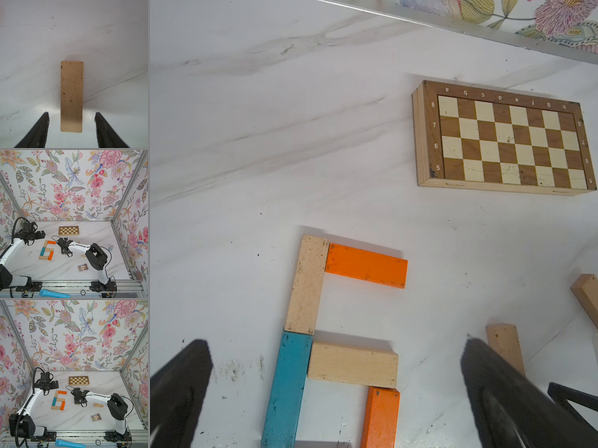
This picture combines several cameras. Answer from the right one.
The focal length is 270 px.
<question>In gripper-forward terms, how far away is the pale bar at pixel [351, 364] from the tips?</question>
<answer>0.103 meters along the approach axis.</answer>
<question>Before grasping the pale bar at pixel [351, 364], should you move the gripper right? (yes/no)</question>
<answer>Yes</answer>
